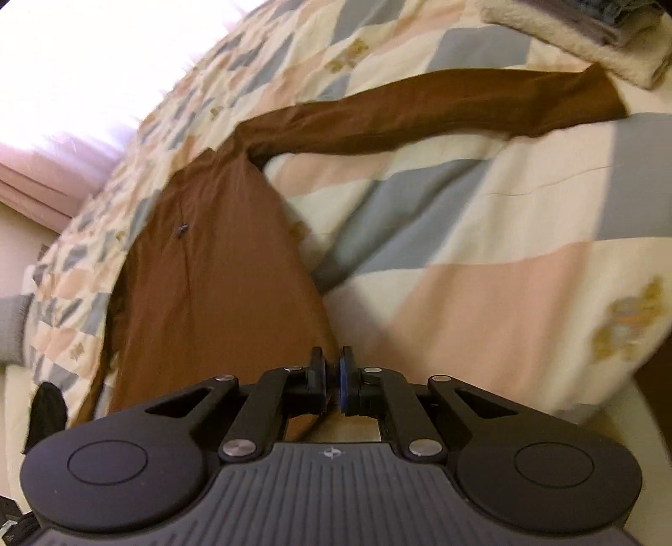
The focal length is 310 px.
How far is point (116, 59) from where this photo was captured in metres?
1.03

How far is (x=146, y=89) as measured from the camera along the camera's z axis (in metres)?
1.27

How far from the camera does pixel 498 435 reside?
5.7cm

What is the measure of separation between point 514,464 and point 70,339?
978mm

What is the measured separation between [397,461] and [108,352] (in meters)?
0.62

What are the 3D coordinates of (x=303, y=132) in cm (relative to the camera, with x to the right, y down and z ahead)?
(-3.7, -17.6, 32.9)

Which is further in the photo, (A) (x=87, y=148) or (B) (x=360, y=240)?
(A) (x=87, y=148)

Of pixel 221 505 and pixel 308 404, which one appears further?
pixel 308 404

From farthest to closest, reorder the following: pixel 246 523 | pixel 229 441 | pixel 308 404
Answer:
pixel 308 404 > pixel 229 441 > pixel 246 523

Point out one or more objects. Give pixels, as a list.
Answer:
- white fluffy cloth (588,50)
- black garment (45,412)
- grey pillow (13,328)

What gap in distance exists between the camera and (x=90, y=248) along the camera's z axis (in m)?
0.84

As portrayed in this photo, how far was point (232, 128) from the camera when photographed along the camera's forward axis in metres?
0.51

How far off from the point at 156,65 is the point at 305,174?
169.1cm

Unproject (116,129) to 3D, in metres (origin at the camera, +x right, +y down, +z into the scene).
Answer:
(-1.297, -0.931, 1.355)

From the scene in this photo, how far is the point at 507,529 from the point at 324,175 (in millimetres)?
316

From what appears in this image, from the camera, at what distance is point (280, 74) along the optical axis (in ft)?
1.57

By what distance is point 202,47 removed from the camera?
1.24 metres

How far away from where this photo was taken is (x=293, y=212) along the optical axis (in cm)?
31.2
